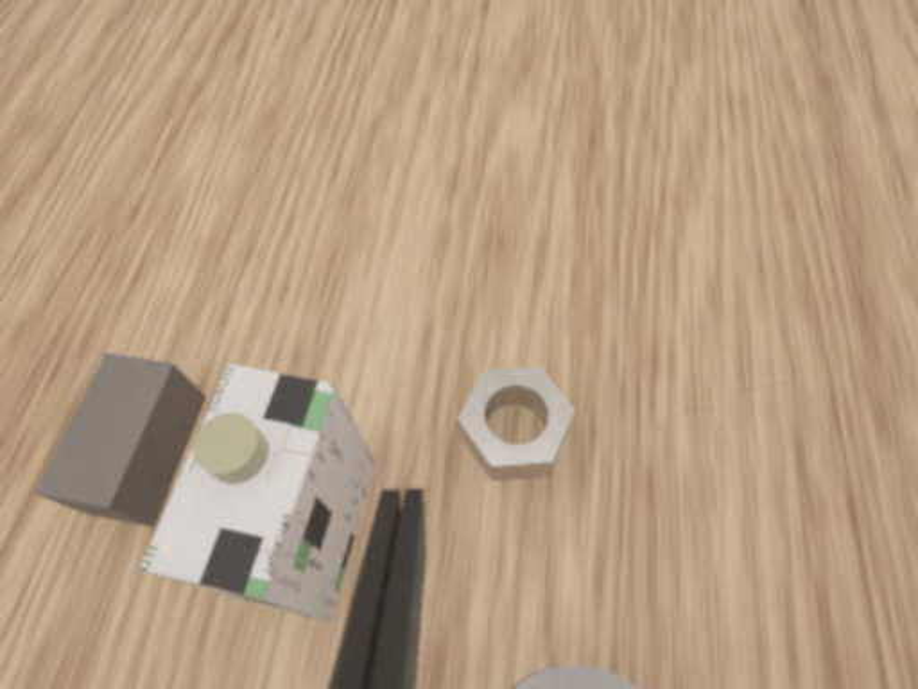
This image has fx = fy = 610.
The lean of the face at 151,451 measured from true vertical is 0 degrees.
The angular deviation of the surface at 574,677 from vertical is 90 degrees.
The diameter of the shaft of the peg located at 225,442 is 0.017 m.
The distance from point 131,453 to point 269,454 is 0.080 m.
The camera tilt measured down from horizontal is 62 degrees.
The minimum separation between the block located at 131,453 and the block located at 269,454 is 0.044 m.
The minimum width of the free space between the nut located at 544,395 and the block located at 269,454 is 0.035 m.
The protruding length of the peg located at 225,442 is 0.010 m.
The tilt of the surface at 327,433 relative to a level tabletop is 88 degrees.
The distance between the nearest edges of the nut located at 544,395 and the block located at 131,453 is 0.110 m.
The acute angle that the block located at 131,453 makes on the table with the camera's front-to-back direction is 15 degrees.
